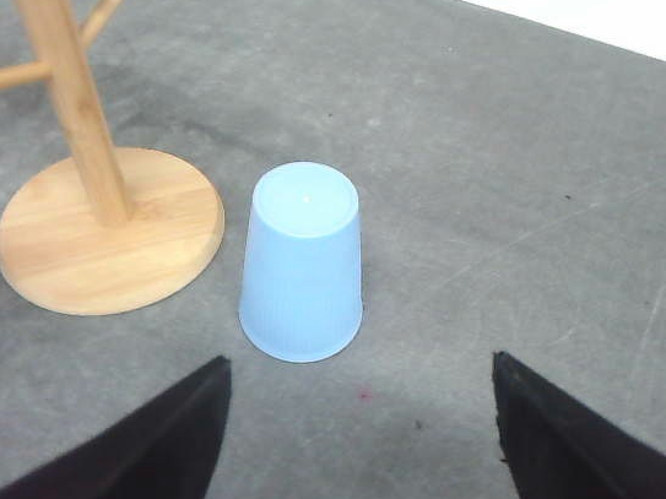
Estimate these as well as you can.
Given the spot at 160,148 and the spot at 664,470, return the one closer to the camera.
the spot at 664,470
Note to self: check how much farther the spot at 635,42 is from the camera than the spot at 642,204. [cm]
15.2 centimetres
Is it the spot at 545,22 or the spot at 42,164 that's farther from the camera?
the spot at 545,22
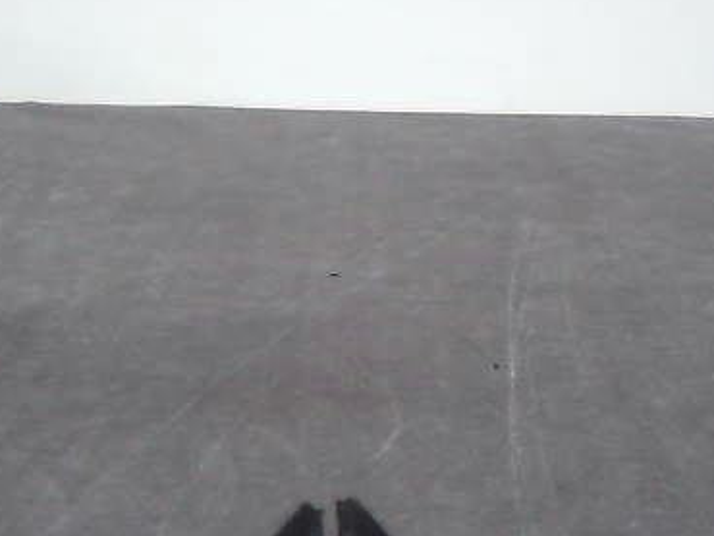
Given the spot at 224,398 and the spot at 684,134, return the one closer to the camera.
the spot at 224,398
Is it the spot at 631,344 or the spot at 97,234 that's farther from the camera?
the spot at 97,234
